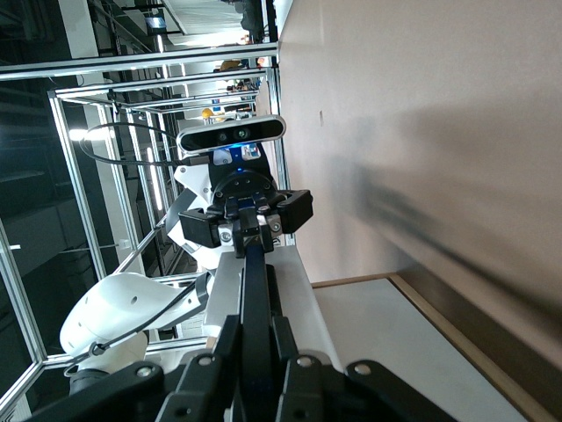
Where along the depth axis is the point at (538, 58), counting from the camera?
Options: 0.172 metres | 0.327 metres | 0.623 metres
0.172 metres
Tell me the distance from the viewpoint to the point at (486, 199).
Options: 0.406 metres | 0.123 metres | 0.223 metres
0.223 metres
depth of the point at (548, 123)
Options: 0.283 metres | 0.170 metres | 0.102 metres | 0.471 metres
0.170 metres
